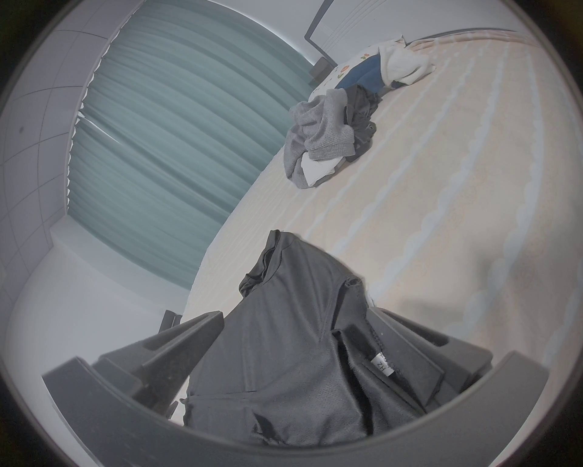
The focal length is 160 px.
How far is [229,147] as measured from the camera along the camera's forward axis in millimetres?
1260

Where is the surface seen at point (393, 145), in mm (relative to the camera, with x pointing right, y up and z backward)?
(166, 143, -208)

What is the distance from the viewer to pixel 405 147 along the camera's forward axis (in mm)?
185

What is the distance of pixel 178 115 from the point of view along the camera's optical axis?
38.83 inches

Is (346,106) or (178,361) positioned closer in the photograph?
(178,361)

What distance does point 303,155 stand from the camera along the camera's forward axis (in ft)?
1.16

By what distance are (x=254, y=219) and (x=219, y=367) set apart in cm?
48.0

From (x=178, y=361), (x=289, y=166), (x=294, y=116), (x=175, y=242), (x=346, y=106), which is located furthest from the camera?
(x=175, y=242)

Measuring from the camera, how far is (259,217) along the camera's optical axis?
1.849 ft

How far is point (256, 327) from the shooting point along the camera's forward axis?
0.784ft

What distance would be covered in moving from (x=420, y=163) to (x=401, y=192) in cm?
5.1

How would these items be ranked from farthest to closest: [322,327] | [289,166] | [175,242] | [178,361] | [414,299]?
[175,242] → [289,166] → [322,327] → [414,299] → [178,361]

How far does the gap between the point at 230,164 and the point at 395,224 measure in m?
1.52

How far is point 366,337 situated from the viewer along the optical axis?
11.6 centimetres

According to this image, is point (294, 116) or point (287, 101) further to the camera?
point (287, 101)

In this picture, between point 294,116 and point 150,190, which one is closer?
point 294,116

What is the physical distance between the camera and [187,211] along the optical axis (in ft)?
5.00

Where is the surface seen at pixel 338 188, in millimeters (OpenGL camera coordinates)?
(85, 81, -272)

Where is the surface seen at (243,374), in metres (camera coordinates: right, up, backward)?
(-0.079, -0.230, -0.197)

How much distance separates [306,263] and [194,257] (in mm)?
2128

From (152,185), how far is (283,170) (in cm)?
157.5

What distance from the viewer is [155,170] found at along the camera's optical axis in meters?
1.21

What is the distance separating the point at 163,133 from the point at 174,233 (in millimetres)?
1111
